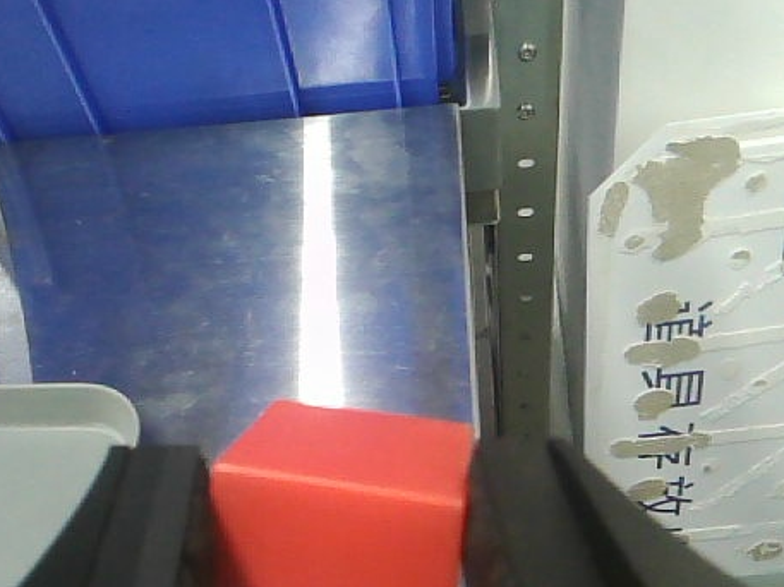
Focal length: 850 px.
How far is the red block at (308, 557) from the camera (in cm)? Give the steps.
Real size ≈ 3.0 cm
Edge pixels: (219, 549), (458, 573)
Size in the image = √((458 − 219)² + (573 − 549)²) = 240 px
Depth = focal length × real size / size in the image = 850 × 3.0 / 240 = 10.6 cm
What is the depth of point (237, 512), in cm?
10.7
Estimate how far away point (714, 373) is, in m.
0.871
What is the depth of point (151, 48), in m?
0.516
